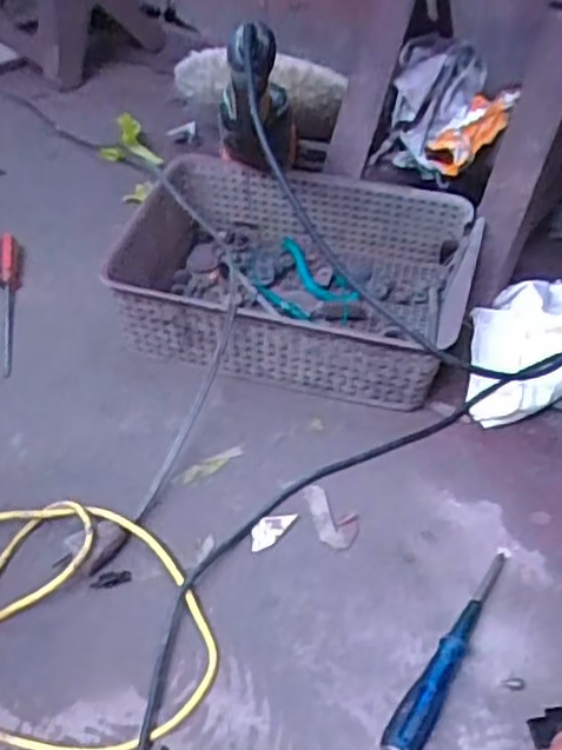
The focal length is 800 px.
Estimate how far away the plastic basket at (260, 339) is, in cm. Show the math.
Endpoints: (112, 248), (465, 315)
True size ≈ 38.7 cm
Size in pixels = √((465 - 112)² + (315 - 248)²) = 359 px
Distance from the camera = focal length · true size / size in pixels = 800 · 38.7 / 359 = 86.2 cm
